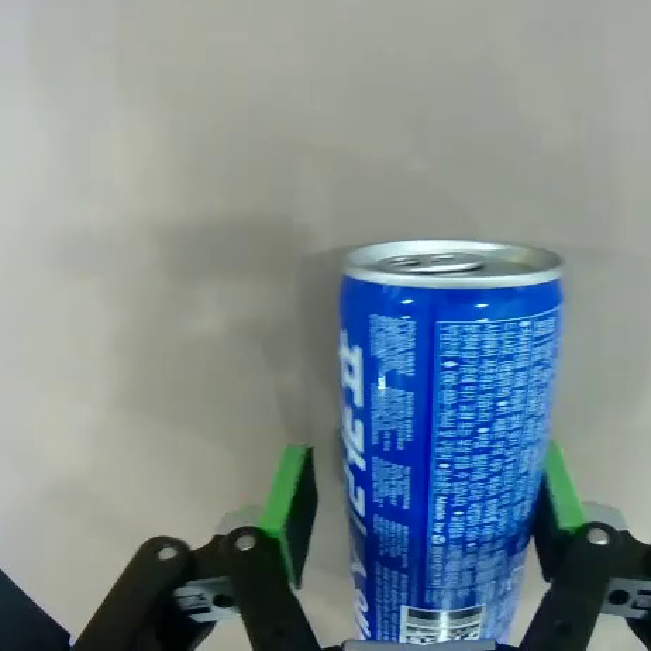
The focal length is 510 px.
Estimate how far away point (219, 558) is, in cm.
9.4
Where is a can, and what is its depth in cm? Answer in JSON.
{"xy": [453, 441], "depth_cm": 10.2}
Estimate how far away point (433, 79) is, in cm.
12.6
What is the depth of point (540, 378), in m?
0.104
